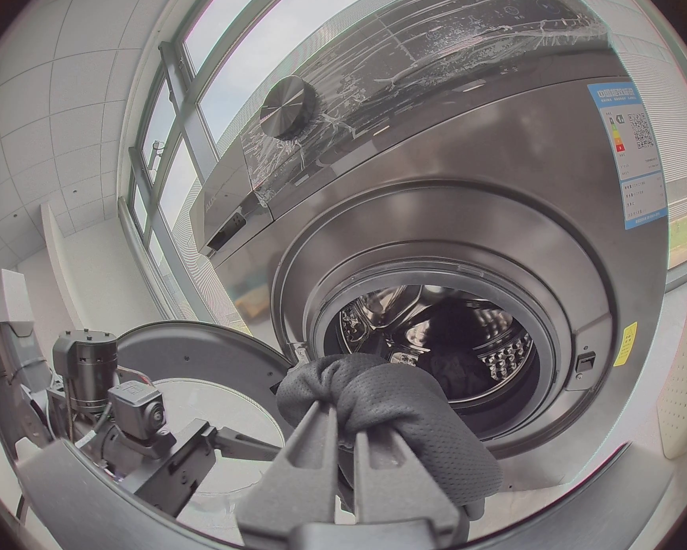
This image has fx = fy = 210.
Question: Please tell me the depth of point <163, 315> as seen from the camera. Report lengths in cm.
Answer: 259.1 cm

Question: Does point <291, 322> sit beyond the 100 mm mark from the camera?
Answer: Yes

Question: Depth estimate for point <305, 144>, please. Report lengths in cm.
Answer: 16.3 cm

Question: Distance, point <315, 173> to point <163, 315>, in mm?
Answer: 3808 mm

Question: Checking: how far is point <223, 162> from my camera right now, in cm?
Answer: 23.1 cm

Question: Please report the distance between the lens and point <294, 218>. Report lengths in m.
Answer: 0.211 m

